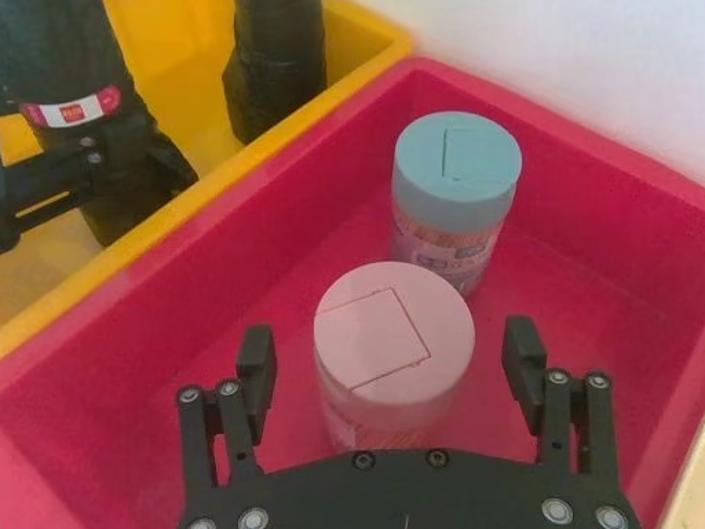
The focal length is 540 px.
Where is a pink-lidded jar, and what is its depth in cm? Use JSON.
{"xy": [386, 387], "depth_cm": 15.2}
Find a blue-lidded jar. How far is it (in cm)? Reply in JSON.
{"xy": [457, 168], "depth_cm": 20.1}
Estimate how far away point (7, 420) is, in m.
0.162
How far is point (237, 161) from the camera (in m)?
0.222
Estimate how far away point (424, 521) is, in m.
0.099
